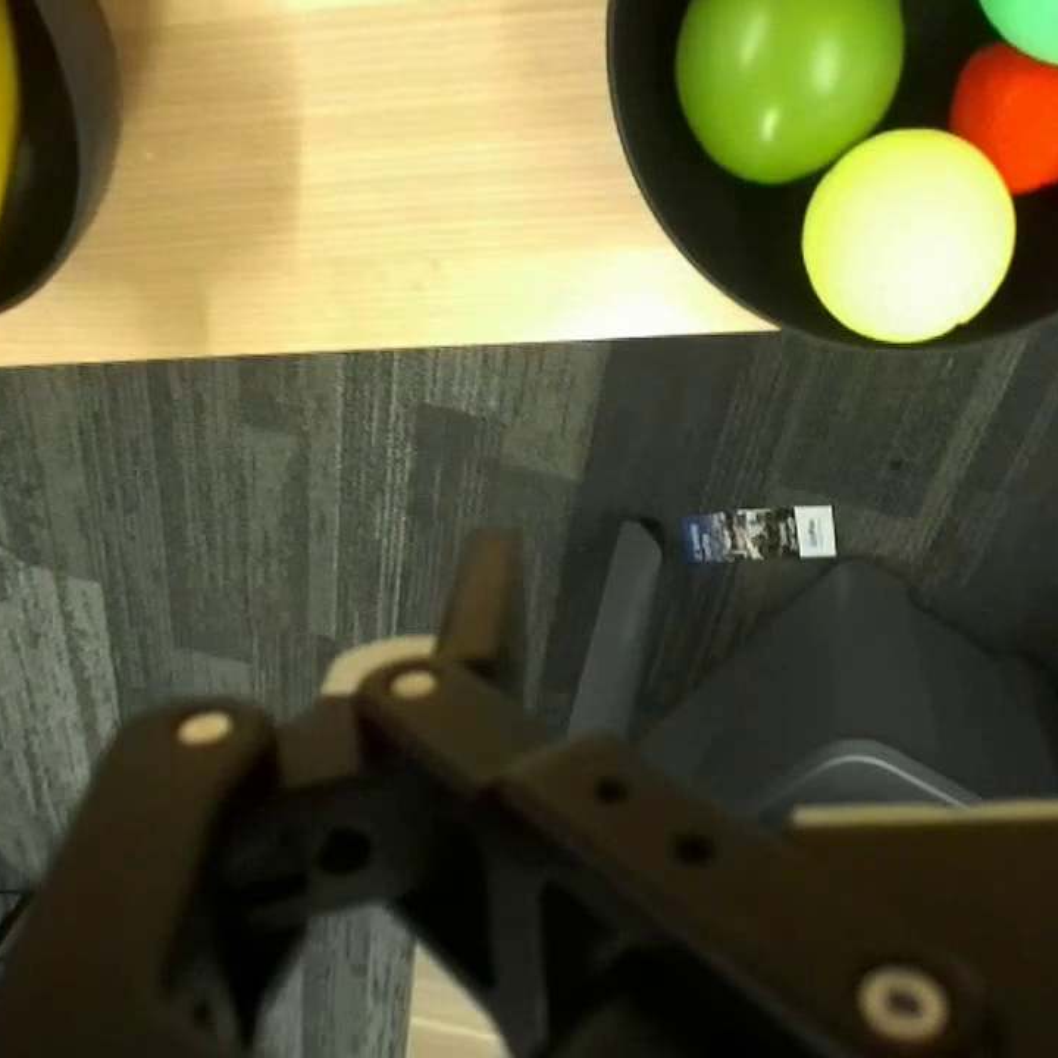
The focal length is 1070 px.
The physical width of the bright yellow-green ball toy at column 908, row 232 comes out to 5.9 cm.
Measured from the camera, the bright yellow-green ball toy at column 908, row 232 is 29.5 cm away.
